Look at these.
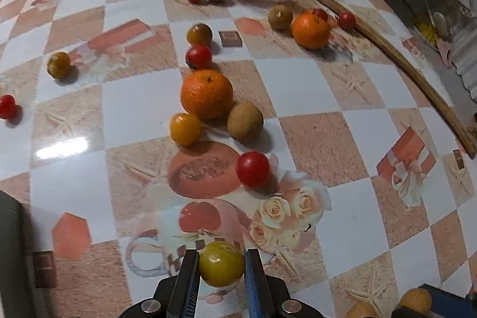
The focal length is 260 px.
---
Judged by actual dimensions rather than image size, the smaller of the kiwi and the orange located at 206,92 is the kiwi.
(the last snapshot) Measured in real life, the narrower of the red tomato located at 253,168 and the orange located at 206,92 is the red tomato.
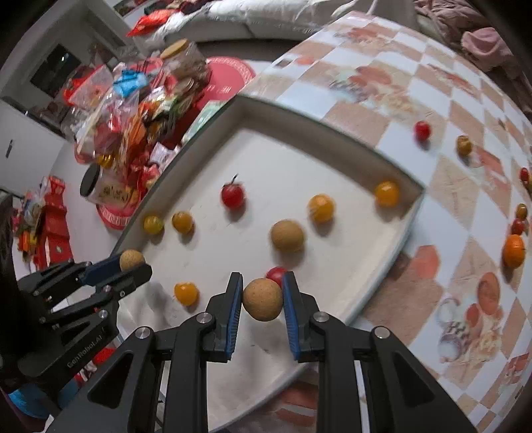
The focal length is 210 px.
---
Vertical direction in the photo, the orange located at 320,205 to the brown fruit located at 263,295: down.
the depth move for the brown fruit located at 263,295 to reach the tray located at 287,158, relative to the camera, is farther
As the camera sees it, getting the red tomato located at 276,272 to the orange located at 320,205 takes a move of 0.034 meters right, 0.050 meters up and 0.002 meters forward.
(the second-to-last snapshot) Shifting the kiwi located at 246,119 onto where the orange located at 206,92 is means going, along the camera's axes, 0.026 meters left, 0.017 meters up and 0.004 meters back.
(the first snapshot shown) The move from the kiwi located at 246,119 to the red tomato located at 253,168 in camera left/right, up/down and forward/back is 0.004 meters right, 0.033 meters down and 0.005 meters back.
